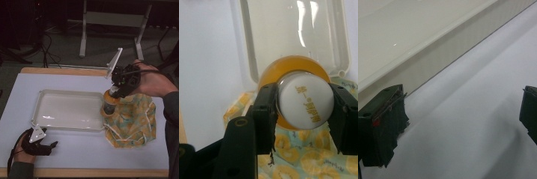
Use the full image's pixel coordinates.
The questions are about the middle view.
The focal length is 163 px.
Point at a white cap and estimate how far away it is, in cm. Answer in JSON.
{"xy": [306, 99], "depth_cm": 9.0}
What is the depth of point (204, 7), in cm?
31.5
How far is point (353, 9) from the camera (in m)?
0.37
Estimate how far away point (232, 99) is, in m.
0.33
